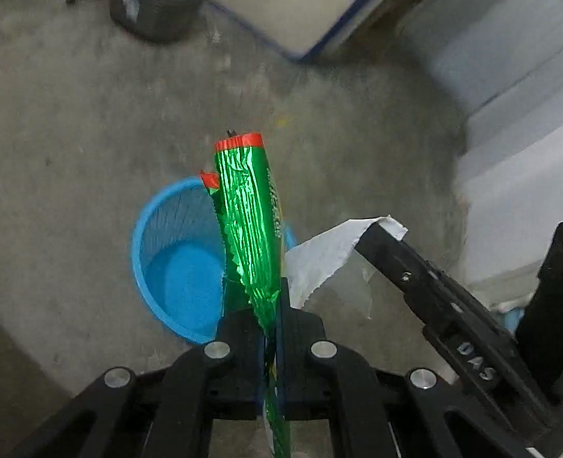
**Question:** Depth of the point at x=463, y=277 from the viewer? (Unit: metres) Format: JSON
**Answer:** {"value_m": 1.189}

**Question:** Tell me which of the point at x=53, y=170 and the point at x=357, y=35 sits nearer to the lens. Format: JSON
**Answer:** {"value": "point at x=53, y=170"}

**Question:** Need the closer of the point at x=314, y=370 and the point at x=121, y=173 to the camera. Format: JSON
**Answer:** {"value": "point at x=314, y=370"}

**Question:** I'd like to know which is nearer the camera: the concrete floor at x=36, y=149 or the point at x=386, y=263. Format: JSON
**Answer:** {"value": "point at x=386, y=263"}

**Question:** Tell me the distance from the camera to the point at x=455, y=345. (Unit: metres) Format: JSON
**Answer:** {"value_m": 0.118}

